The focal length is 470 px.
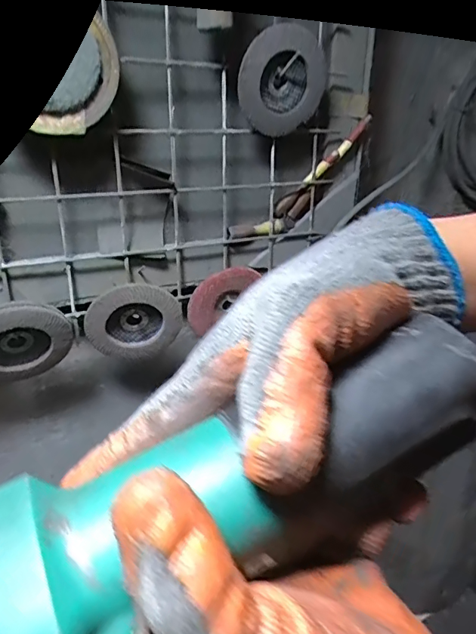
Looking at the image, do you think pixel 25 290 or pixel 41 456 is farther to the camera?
pixel 41 456

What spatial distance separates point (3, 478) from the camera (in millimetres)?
518

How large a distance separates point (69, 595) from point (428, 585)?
1.32m

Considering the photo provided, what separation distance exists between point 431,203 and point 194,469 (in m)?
0.71

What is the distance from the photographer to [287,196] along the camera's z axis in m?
0.51

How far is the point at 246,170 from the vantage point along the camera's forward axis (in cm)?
50.1

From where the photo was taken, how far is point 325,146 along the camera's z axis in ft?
1.72

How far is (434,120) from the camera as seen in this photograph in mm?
679

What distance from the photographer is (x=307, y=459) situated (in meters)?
0.14

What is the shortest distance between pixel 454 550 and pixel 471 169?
0.92 metres

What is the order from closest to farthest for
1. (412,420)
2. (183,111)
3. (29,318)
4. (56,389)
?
(412,420)
(29,318)
(183,111)
(56,389)

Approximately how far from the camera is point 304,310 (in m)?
0.16

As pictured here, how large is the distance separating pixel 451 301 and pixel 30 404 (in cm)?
44.2

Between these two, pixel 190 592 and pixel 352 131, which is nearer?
pixel 190 592

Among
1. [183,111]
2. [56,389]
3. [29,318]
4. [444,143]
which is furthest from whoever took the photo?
[444,143]

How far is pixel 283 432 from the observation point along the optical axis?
5.60 inches

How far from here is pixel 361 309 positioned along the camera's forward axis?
171mm

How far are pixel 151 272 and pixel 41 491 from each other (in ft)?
1.11

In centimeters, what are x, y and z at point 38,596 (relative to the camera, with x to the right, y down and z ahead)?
(-5.4, 7.6, 12.9)

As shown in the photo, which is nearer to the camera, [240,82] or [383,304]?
[383,304]

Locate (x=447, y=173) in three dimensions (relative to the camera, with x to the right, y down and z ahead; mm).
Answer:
(316, -216, 717)

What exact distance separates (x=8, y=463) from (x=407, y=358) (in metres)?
0.48

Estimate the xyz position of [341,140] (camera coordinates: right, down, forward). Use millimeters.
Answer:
(113, -193, 520)
